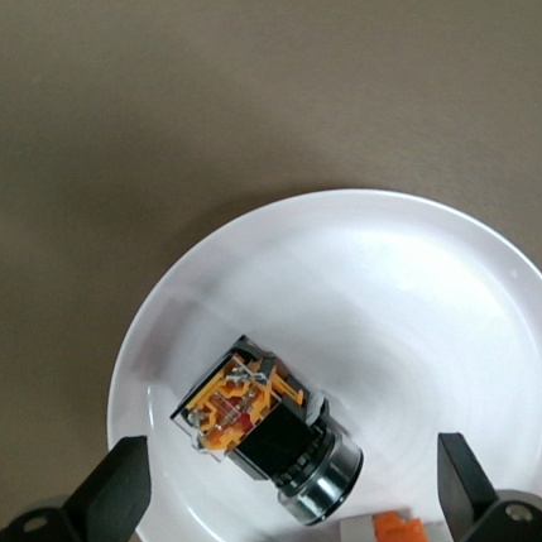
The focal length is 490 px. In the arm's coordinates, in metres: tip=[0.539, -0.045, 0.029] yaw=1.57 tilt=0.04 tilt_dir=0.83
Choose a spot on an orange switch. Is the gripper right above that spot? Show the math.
Orange switch: pixel (269, 426)
Spot straight below the gripper: (293, 431)
Gap right in the picture ≈ -0.008 m
Gap up in the picture ≈ 0.002 m
Picture right, in the arm's axes = (cos(yaw), sin(yaw)) = (cos(1.57), sin(1.57)) = (0.001, 1.000)
Picture up, in the arm's axes = (-sin(yaw), cos(yaw)) = (-1.000, 0.001)
Move = gap right × picture right + gap up × picture up = -0.008 × (0.001, 1.000) + 0.002 × (-1.000, 0.001) = (-0.002, -0.008) m
Goal = tip + move = (0.539, -0.045) + (-0.002, -0.008) = (0.537, -0.053) m
Distance to move = √((-0.002)² + (-0.008)²) = 0.008 m
Lined up (within 0.02 m)? 0.008 < 0.02, so yes
